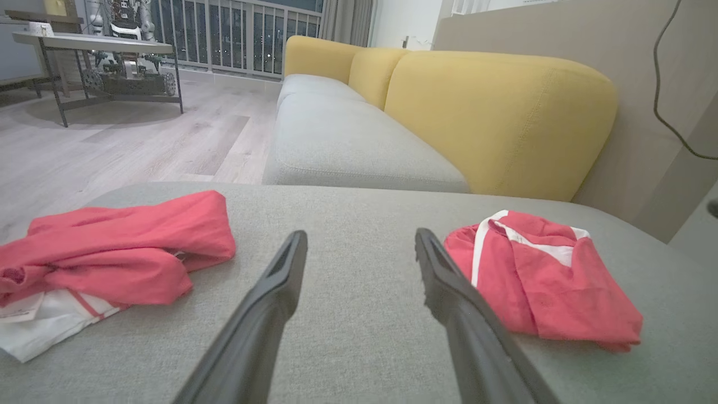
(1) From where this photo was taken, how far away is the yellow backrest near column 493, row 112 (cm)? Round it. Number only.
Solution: 73
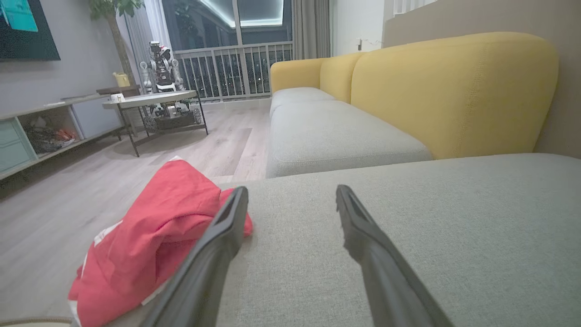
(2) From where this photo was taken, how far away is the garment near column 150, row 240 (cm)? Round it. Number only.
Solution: 22
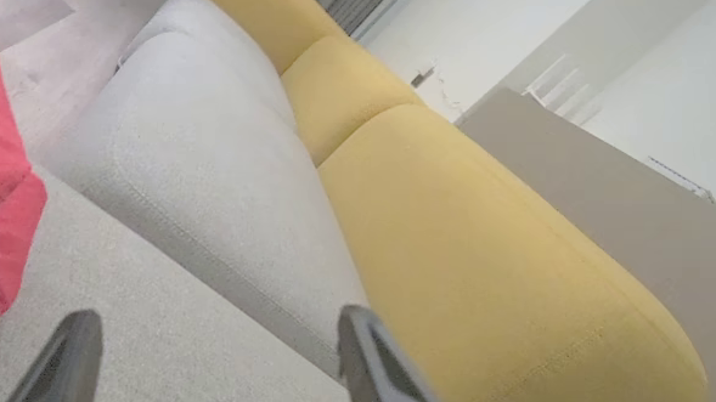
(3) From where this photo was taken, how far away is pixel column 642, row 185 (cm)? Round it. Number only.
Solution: 135
